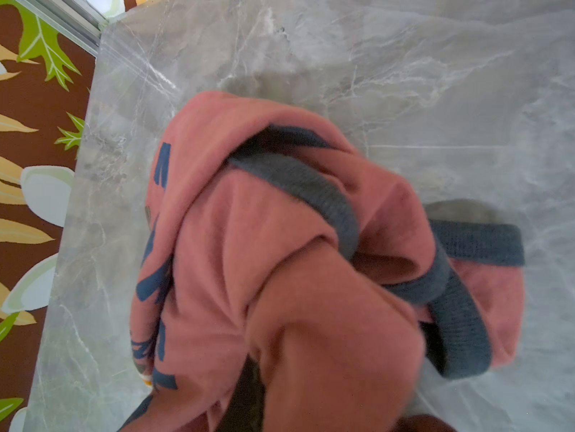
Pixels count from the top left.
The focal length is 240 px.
(1) Work out how far point (122, 418) is from the camera's viewpoint. Report lengths in inches. Tell me briefly.
Solution: I'd estimate 7.2 inches.
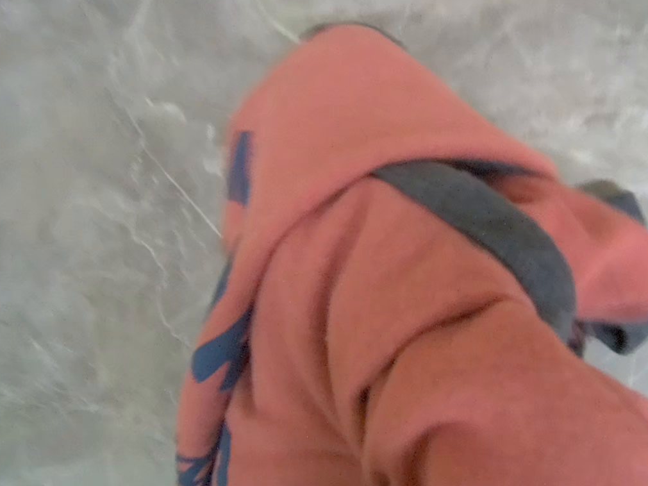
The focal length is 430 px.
(2) Work out how far point (108, 40) is from the camera's viewpoint. Report lengths in inches. Tell me briefly.
Solution: I'd estimate 11.1 inches.
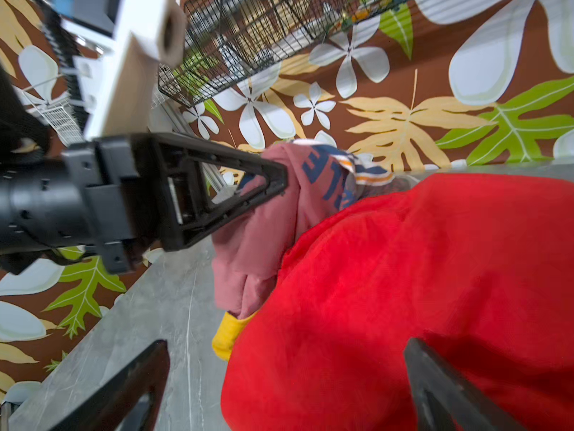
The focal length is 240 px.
(3) Work out how far point (360, 102) is from the camera's viewpoint. Report lengths in inches. Tell me briefly.
Solution: I'd estimate 18.9 inches.
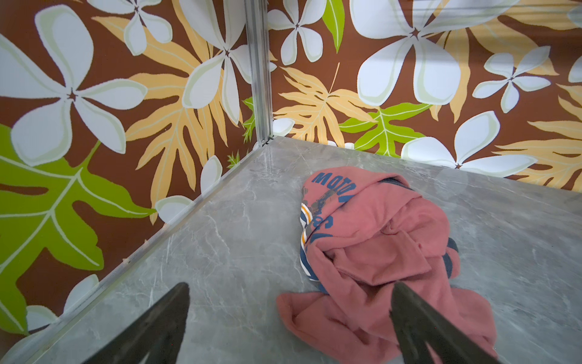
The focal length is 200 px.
(4) Work out how far the cloth at pixel (377, 240) is from the camera's viewpoint. Report lengths in inches. Tell me briefly.
Solution: I'd estimate 9.1 inches.
